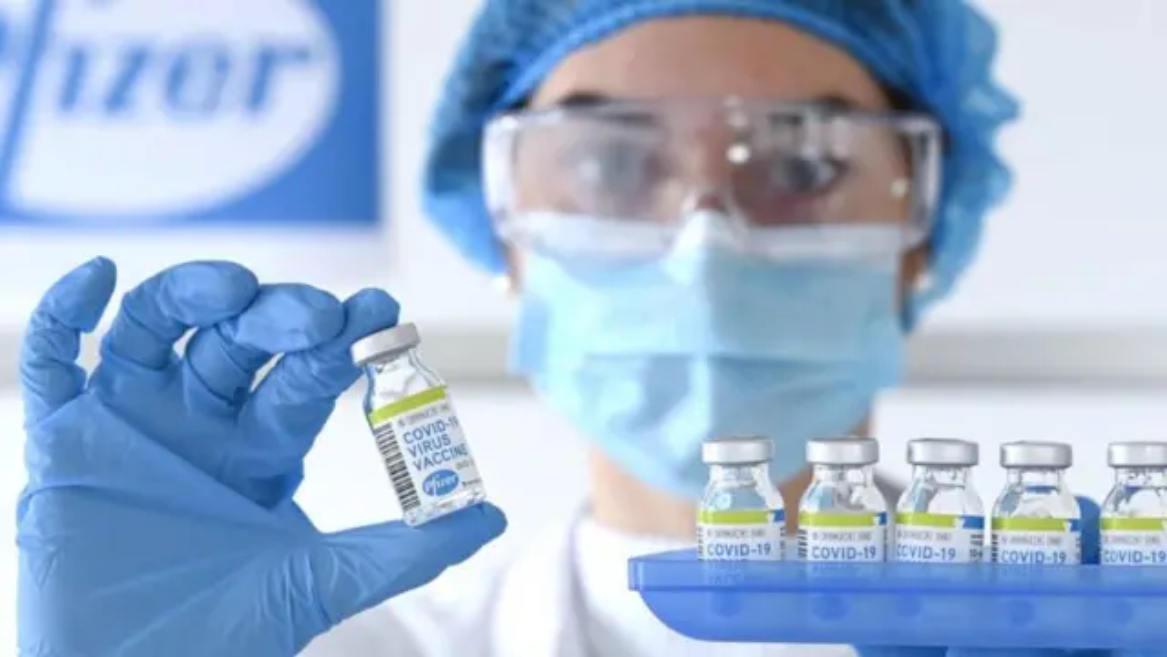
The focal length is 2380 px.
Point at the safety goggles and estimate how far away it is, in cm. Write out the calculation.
Pixel: (706, 172)
Edges: (484, 176), (936, 172)
Span in pixels = √((936 − 484)² + (176 − 172)²) = 452 px
Actual span ≈ 13.9 cm
Depth = focal length × actual span / span in pixels = 2380 × 13.9 / 452 = 73.2 cm
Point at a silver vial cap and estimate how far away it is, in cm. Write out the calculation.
Pixel: (383, 344)
Edges: (351, 354), (416, 331)
Span in pixels = √((416 − 351)² + (354 − 331)²) = 69 px
Actual span ≈ 1.6 cm
Depth = focal length × actual span / span in pixels = 2380 × 1.6 / 69 = 55.2 cm
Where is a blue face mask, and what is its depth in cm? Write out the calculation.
Pixel: (710, 349)
Edges: (513, 360), (899, 342)
Span in pixels = √((899 − 513)² + (360 − 342)²) = 386 px
Actual span ≈ 11.7 cm
Depth = focal length × actual span / span in pixels = 2380 × 11.7 / 386 = 72.1 cm
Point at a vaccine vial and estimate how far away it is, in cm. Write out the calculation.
Pixel: (416, 427)
Edges: (380, 331), (447, 513)
Span in pixels = √((447 − 380)² + (513 − 331)²) = 194 px
Actual span ≈ 4.4 cm
Depth = focal length × actual span / span in pixels = 2380 × 4.4 / 194 = 54.0 cm
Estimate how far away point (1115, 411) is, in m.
0.88
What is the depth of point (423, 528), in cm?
56.9
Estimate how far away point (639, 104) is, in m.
0.72
